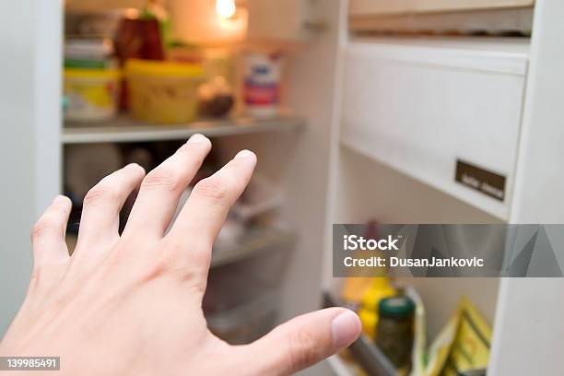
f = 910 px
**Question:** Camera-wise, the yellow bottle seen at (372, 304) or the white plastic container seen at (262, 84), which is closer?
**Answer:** the yellow bottle

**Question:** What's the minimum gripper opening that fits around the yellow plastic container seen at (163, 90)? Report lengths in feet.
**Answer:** 0.4 feet

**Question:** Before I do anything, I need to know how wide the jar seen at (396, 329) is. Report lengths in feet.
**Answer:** 0.2 feet

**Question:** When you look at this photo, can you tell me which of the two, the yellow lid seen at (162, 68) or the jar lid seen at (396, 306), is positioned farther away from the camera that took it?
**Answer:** the yellow lid

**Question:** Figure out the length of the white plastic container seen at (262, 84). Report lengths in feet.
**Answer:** 0.4 feet

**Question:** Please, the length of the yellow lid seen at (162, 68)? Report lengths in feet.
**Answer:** 0.5 feet

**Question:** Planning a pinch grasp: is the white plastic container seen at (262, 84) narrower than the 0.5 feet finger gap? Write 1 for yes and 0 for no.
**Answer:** 1

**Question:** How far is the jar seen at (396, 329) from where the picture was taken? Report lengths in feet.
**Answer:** 4.8 feet

